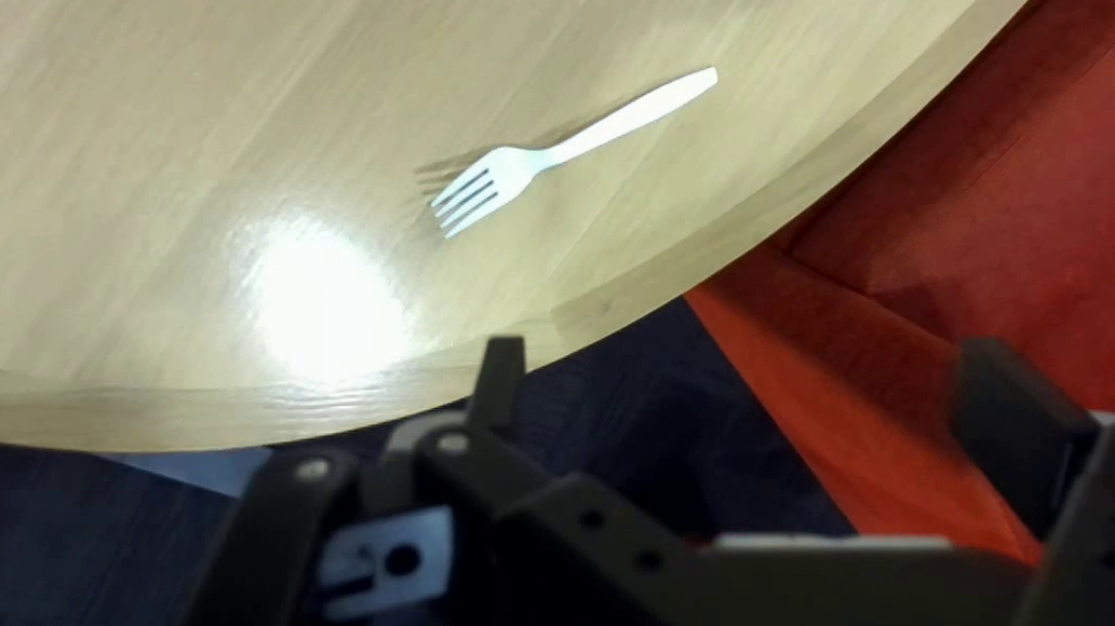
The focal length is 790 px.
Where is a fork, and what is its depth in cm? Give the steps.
Position in the image: (497, 178)
Opposite edges: (435, 214), (664, 84)
Size in pixels = sqrt((664 - 435)**2 + (214 - 84)**2) = 263 px
Real size ~ 12.8 cm
Distance = focal length * real size / size in pixels = 790 * 12.8 / 263 = 38.4 cm
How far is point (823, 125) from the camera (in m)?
0.44
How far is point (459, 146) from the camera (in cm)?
35.5
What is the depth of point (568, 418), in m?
1.16
